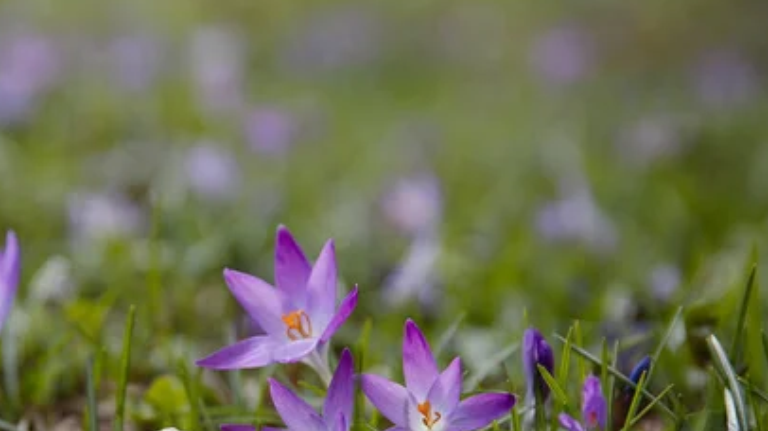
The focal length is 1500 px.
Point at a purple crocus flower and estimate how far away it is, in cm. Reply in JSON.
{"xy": [286, 309], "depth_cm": 51.3}
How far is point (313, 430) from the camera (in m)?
0.504
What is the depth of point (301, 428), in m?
0.505
